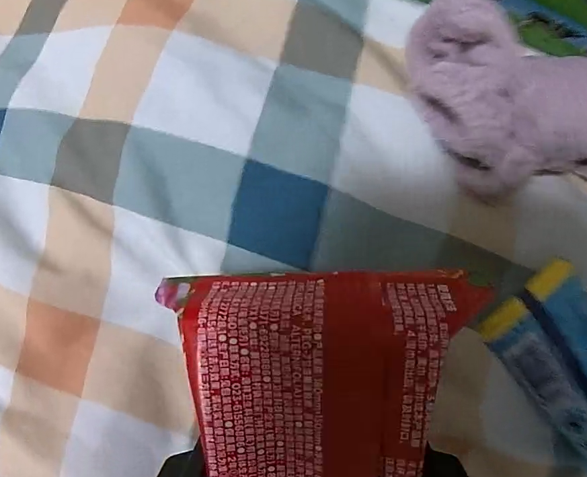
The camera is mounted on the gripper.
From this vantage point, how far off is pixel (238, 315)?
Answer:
0.081 m.
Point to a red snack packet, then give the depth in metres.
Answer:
(313, 430), 0.078 m
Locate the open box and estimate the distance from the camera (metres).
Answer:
No open box in this image.
